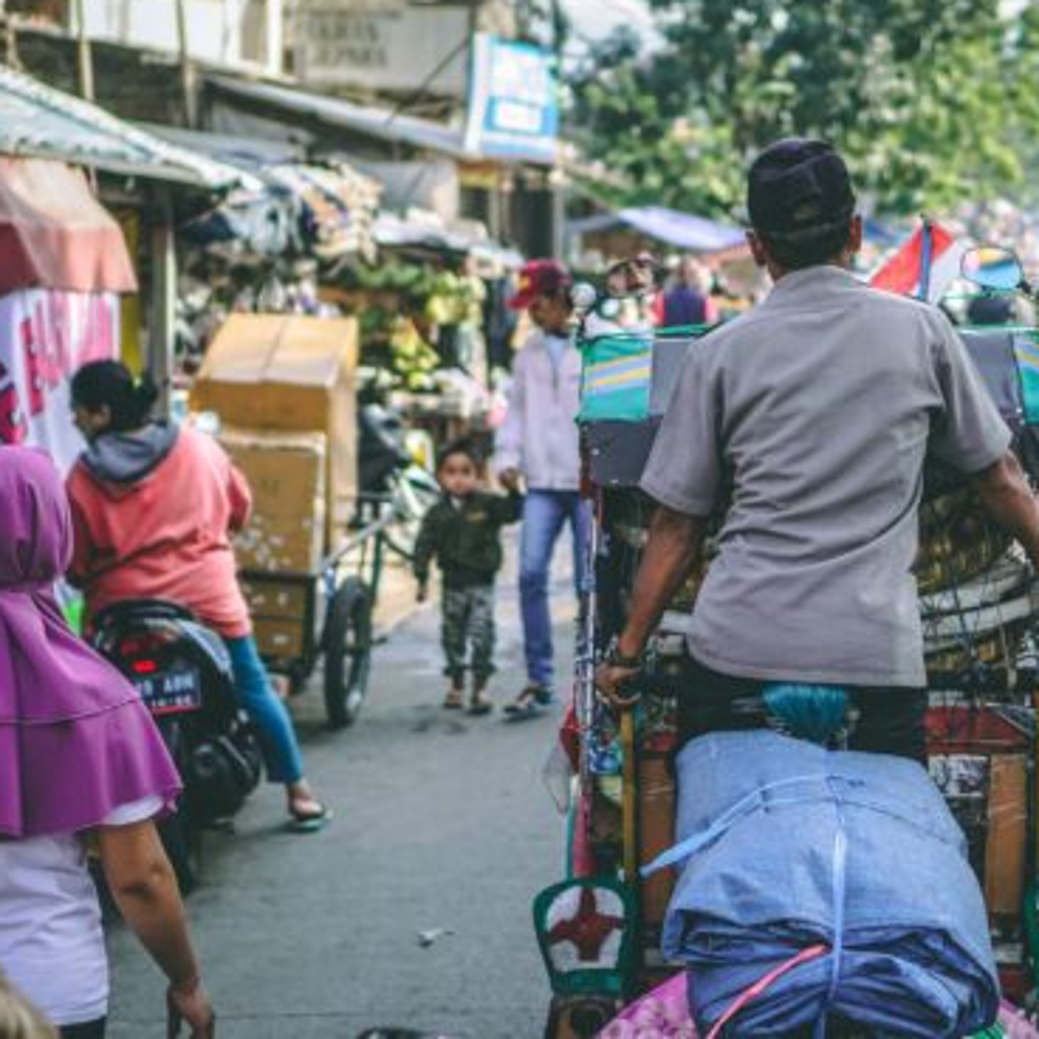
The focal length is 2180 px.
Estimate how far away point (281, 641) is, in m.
9.141
